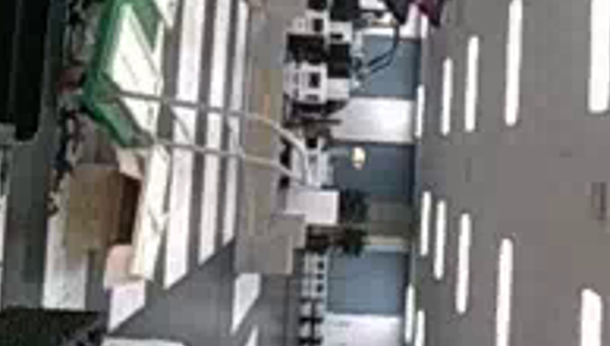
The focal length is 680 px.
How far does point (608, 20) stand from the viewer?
13.898ft

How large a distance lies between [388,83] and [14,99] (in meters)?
13.55

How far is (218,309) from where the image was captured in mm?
6275

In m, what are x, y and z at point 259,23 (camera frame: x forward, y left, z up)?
(7.108, 0.465, 1.574)

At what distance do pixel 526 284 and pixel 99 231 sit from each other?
14.248 feet

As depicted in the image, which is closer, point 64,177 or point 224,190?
point 64,177

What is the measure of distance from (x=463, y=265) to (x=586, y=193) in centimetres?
440.3

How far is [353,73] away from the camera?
11008 millimetres

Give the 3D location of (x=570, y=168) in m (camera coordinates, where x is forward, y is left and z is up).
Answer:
(4.961, -1.988, 0.034)

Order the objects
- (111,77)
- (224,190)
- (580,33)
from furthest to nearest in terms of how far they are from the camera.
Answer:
(224,190), (580,33), (111,77)

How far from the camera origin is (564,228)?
5032 mm

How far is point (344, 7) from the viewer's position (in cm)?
1023.5

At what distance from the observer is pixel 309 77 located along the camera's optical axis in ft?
31.23

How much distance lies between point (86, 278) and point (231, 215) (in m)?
3.62

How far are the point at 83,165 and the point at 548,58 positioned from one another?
162.42 inches

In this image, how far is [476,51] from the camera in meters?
8.58

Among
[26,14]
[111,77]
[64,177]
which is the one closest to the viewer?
[26,14]

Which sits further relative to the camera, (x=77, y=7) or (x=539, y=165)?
(x=539, y=165)

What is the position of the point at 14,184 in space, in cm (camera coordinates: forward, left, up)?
(234.5, 94.9, -2.9)

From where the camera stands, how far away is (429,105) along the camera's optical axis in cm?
1279.1

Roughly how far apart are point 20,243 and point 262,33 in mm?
5311

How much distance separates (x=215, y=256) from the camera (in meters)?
5.98

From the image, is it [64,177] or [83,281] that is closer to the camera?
[64,177]
